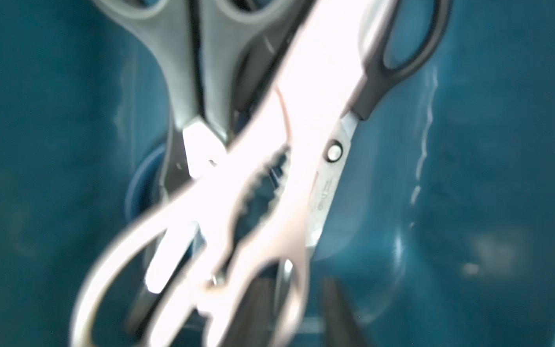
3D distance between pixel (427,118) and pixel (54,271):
160 millimeters.
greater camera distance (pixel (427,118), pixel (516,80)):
Pixel (427,118).
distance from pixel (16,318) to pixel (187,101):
74 millimeters.
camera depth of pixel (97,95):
97 millimeters.
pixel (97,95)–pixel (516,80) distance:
154 millimeters.
